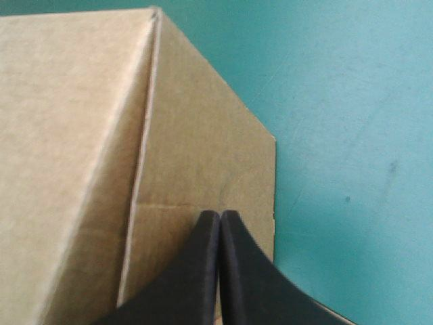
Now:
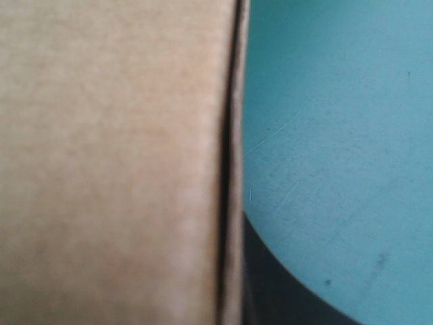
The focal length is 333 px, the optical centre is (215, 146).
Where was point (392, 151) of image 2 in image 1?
[386, 64]
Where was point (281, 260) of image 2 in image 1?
[302, 190]
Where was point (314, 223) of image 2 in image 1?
[325, 151]
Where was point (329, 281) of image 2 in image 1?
[348, 197]
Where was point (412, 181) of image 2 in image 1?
[409, 87]
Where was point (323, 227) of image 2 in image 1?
[334, 152]
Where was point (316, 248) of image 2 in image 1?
[331, 172]
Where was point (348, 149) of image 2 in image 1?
[343, 74]
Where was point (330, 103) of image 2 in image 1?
[317, 33]
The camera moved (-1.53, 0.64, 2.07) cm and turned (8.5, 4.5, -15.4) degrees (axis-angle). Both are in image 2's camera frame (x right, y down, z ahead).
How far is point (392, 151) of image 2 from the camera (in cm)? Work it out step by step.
Same point in image 1: (386, 64)
Lens distortion: small
With the camera's turn undone = (386, 64) rotated by (-8.5, -4.5, 15.4) degrees = (360, 158)
Shift in x = 360 - 392 = -32 px
Pixels from centre = 360 - 215 = 145 px
Depth = (focal length * move right - pixels from centre * move ahead) / shift = (333 * (-1.53) - 145 * 2.07) / (-32) = (-509.49 - 300.15) / (-32) = -809.64 / (-32) = 25.3 cm
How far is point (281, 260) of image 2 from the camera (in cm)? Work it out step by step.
Same point in image 1: (302, 190)
Lens distortion: small
With the camera's turn undone = (302, 190) rotated by (-8.5, -4.5, 15.4) degrees = (256, 259)
Shift in x = 256 - 281 = -25 px
Pixels from centre = 256 - 215 = 41 px
Depth = (focal length * move right - pixels from centre * move ahead) / shift = (333 * (-1.53) - 41 * 2.07) / (-25) = (-509.49 - 84.87) / (-25) = -594.36 / (-25) = 23.8 cm
